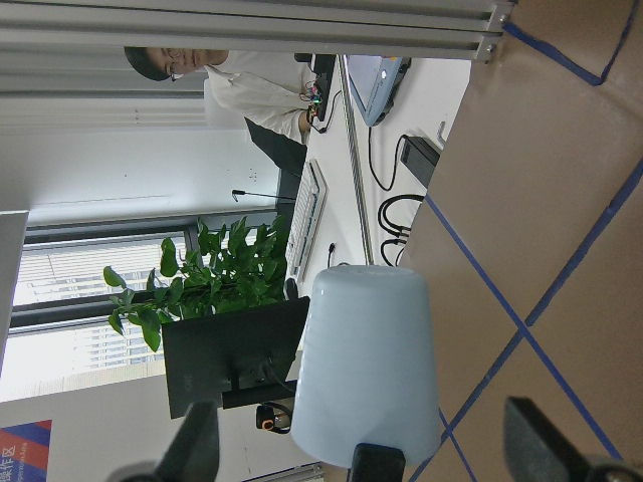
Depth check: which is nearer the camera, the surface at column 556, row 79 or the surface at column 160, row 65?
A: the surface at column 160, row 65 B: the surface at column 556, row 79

B

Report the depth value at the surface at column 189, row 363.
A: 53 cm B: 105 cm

B

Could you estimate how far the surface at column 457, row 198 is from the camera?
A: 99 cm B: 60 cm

B

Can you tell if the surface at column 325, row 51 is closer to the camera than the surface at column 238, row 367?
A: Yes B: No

A

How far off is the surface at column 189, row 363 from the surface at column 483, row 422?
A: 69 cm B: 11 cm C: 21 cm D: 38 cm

A

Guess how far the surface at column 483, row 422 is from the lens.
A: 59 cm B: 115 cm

A

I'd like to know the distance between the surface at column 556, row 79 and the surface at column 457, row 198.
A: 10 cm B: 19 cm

B

